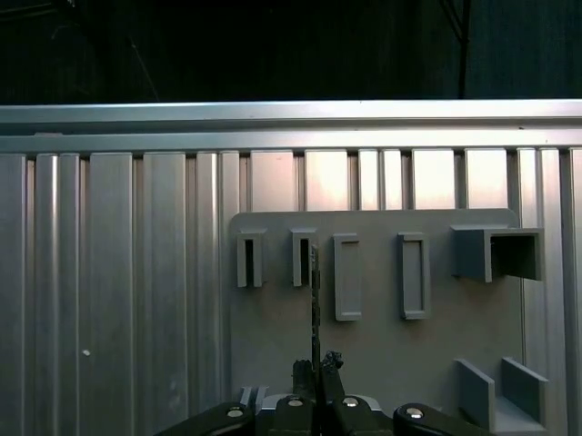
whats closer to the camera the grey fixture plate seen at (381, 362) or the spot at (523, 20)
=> The grey fixture plate seen at (381, 362).
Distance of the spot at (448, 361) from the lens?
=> 25.5 cm.
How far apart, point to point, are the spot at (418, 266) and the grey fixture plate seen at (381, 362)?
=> 7.4 cm.
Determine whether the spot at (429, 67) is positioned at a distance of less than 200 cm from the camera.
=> Yes.
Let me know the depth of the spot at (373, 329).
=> 25.5 cm.
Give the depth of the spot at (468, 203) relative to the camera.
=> 26.4 cm.
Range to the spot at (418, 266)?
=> 24.9 cm.
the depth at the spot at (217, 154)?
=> 26.5 cm.
